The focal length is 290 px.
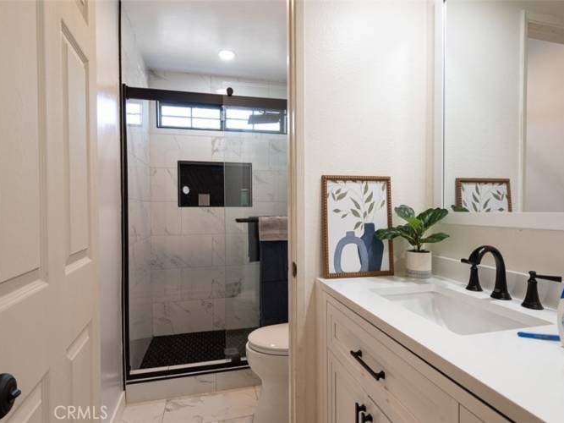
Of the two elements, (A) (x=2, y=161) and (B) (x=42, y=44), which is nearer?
(A) (x=2, y=161)

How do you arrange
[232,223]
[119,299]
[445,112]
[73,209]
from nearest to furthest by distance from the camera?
1. [73,209]
2. [445,112]
3. [119,299]
4. [232,223]

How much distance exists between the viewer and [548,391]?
17.4 inches

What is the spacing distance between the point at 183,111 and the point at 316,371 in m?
2.17

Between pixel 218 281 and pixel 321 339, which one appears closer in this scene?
pixel 321 339

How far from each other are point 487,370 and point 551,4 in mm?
1145

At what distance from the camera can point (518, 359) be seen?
542 mm

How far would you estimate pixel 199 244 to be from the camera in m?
2.69

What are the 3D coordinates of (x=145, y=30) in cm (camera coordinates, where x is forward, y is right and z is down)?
(210, -100, -133)

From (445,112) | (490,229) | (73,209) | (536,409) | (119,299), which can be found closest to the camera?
(536,409)

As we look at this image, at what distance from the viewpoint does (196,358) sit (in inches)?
82.3

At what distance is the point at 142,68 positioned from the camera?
8.02ft

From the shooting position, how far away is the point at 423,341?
0.60 meters

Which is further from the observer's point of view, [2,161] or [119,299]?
[119,299]

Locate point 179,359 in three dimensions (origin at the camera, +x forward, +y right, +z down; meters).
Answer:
(2.07, -0.74, 1.07)

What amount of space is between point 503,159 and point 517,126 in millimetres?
117

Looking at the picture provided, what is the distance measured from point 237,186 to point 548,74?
5.93 ft

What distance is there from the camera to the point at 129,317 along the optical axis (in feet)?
6.14

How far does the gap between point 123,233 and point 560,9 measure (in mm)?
2222

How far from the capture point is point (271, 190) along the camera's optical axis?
7.39ft

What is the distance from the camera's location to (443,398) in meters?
0.53

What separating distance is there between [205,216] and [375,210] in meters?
1.84

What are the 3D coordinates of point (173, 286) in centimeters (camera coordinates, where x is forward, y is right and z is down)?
(263, -100, 69)
